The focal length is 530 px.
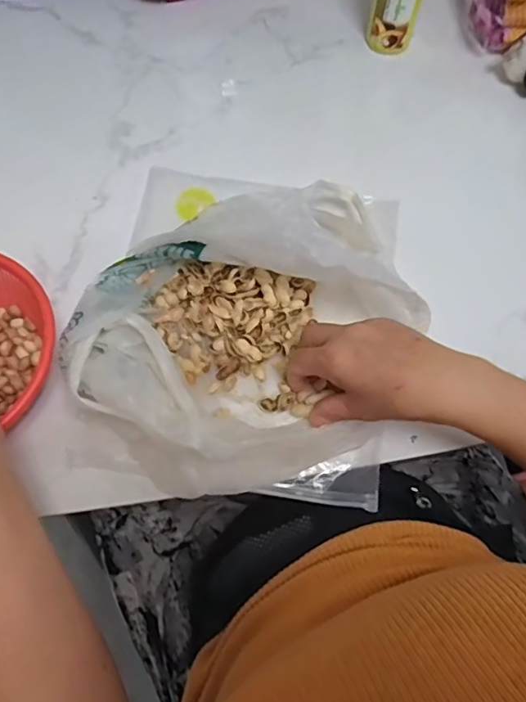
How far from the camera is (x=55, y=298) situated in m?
0.489

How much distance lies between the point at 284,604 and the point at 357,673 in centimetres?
11.4

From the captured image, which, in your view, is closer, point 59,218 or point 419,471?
point 59,218

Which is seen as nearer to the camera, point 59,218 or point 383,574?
point 383,574

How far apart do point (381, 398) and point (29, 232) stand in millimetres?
372

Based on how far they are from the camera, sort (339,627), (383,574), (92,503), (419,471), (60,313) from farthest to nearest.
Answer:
(419,471) > (60,313) > (92,503) > (383,574) > (339,627)

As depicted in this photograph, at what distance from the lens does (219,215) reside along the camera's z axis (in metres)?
0.439

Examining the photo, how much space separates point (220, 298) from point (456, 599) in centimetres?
28.2

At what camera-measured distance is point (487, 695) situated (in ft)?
0.720

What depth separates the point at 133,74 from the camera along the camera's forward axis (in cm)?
60.5

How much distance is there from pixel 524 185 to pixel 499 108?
99 mm

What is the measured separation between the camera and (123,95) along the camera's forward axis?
59.1 cm

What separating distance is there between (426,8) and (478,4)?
0.220 feet

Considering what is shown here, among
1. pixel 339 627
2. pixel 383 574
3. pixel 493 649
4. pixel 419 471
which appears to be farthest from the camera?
pixel 419 471

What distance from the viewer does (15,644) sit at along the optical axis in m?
0.295

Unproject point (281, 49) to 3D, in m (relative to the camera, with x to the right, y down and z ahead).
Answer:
(0.022, -0.350, 0.617)

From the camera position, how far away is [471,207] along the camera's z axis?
0.591 metres

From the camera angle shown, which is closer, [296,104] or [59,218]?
[59,218]

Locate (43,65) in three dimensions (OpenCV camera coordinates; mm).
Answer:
(-251, -327, 609)

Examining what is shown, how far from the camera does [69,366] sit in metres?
0.395

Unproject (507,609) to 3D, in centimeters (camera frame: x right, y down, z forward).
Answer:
(11.6, 12.3, 25.4)

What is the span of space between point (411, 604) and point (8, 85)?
0.643 metres

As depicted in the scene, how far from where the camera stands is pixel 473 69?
0.617m
